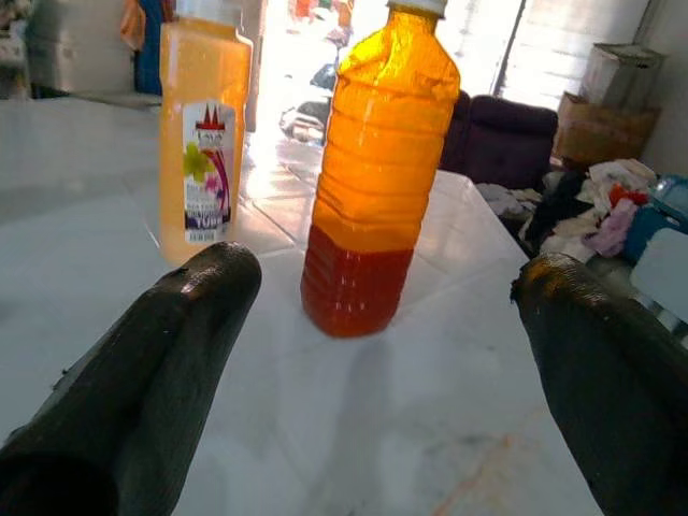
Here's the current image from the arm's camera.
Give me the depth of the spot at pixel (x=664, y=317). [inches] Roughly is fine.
42 in
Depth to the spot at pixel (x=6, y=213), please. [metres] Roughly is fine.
0.33 m
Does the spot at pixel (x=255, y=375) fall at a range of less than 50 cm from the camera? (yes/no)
yes
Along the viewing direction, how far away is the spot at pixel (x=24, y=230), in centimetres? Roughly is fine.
31 cm
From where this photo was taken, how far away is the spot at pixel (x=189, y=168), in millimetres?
264 mm
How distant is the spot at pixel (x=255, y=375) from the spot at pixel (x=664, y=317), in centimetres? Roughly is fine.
119 cm
